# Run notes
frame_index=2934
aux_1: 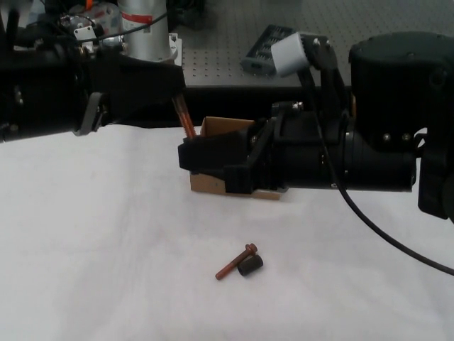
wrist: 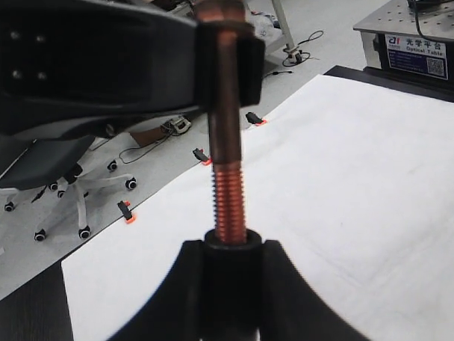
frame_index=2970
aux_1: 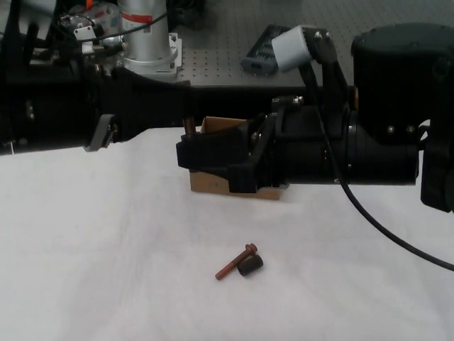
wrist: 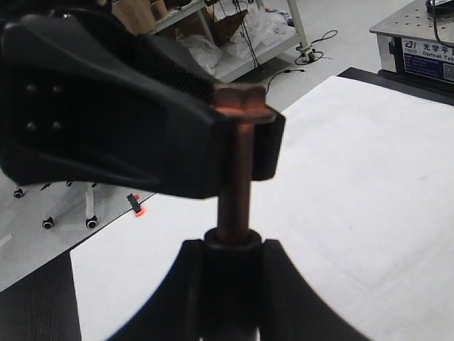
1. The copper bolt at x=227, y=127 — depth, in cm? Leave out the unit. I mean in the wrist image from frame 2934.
9.9
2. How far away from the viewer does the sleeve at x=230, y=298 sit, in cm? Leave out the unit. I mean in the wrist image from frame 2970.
10.4
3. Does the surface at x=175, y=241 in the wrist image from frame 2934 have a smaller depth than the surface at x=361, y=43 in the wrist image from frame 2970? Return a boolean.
True
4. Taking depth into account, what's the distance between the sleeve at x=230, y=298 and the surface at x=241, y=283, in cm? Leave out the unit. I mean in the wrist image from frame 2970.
0.5
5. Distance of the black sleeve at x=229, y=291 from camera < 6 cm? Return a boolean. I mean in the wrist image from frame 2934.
False
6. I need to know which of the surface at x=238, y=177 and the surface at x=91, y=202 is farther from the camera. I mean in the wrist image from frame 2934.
surface at x=91, y=202
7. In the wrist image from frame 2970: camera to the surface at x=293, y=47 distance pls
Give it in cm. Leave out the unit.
247.4
